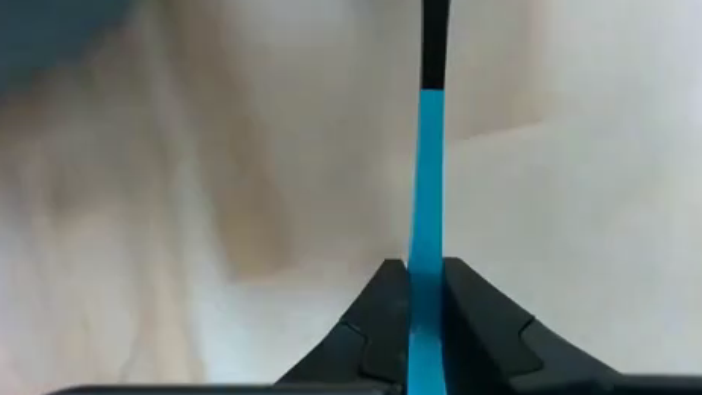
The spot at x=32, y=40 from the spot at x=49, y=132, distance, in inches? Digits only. 0.8
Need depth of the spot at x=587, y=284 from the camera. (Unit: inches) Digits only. 5.4
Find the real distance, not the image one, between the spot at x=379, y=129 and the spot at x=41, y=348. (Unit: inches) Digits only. 3.8
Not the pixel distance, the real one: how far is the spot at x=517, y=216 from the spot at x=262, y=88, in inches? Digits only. 2.9
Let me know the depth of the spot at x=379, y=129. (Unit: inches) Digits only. 4.7
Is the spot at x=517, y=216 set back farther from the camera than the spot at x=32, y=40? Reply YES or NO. YES
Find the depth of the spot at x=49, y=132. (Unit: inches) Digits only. 4.4
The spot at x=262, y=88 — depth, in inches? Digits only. 4.5
